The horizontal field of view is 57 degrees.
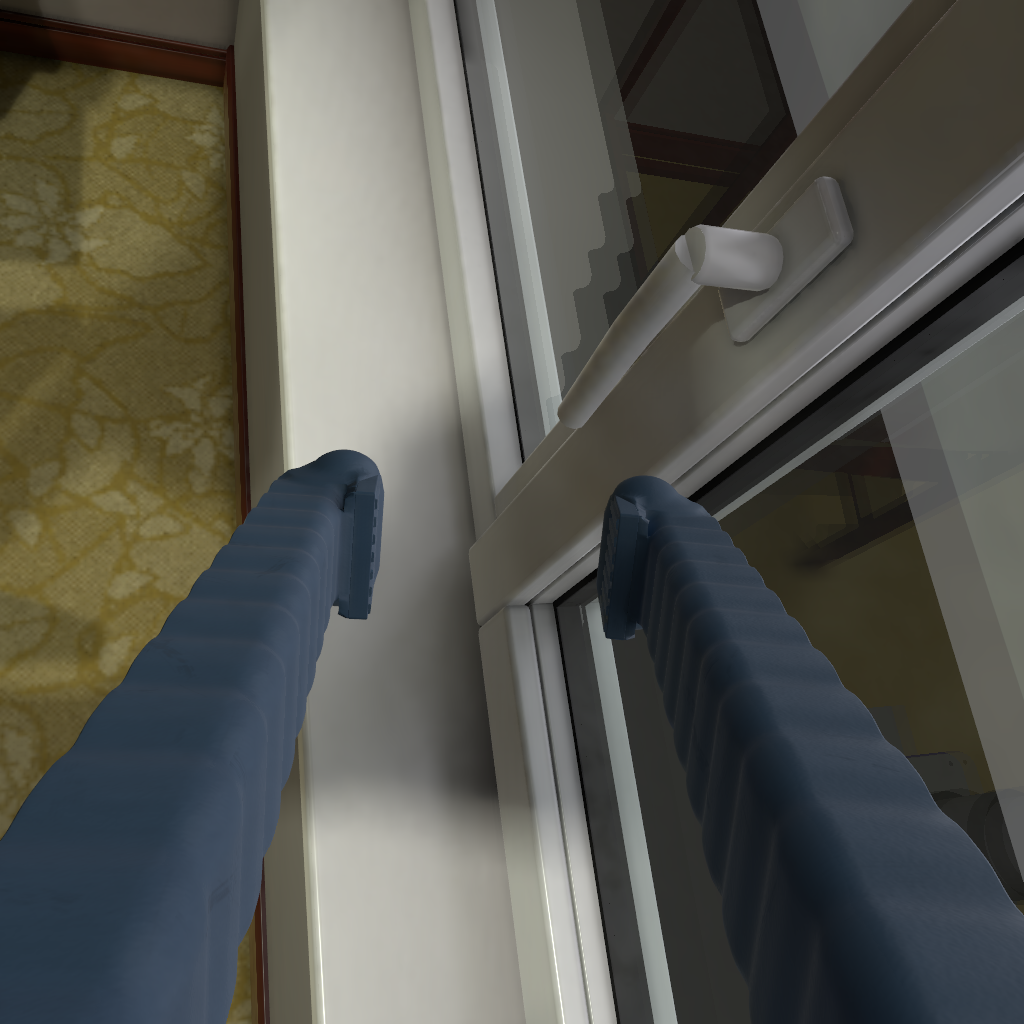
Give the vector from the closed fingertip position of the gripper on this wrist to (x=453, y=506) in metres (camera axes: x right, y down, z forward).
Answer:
(-0.041, -0.014, 0.465)

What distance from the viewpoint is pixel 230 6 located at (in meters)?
1.794

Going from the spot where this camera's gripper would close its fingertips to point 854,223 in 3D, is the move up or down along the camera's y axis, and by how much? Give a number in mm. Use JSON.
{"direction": "up", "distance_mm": 109}

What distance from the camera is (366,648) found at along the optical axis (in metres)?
0.698

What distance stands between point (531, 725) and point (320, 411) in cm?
31.2

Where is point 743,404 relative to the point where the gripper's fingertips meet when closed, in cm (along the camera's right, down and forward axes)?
(10.4, -5.4, 9.3)

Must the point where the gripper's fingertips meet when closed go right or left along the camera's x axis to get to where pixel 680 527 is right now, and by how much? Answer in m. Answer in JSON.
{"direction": "right", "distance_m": 0.054}

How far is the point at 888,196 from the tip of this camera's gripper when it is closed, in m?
0.174

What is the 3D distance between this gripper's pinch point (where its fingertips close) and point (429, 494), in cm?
46.6

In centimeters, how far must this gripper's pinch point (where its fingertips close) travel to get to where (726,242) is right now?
13.9

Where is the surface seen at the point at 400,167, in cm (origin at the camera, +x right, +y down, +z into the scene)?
(-10.5, -32.3, 88.4)

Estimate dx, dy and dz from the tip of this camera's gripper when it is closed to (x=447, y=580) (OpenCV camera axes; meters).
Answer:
(-0.044, 0.045, 0.438)

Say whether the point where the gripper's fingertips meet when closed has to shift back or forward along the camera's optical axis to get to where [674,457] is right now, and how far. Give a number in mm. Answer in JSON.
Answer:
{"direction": "forward", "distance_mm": 138}

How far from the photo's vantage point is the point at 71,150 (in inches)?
69.84

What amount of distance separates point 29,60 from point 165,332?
2.088ft

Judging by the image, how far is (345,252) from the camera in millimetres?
826

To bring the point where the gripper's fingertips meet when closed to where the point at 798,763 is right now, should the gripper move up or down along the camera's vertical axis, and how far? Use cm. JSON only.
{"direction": "down", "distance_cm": 2.4}

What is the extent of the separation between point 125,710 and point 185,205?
6.208 ft

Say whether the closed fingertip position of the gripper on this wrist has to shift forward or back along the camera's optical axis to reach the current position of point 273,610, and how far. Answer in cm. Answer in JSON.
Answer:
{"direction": "back", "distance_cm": 13.8}

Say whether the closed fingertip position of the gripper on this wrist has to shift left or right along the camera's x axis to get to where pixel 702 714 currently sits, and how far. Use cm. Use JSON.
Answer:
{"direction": "right", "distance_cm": 4.0}
